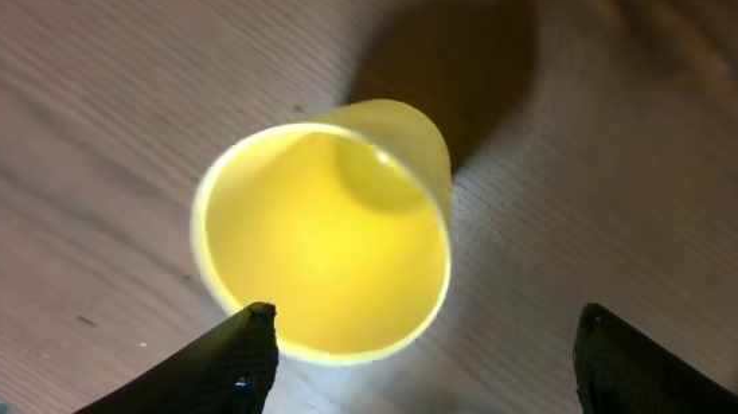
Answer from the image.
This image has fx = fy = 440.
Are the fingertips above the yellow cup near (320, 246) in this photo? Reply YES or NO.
NO

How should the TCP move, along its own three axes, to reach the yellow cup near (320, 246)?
left by 0.038 metres / down by 0.027 metres / forward by 0.067 metres

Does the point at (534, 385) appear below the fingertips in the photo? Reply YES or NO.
YES

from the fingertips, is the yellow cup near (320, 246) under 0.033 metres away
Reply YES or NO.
NO

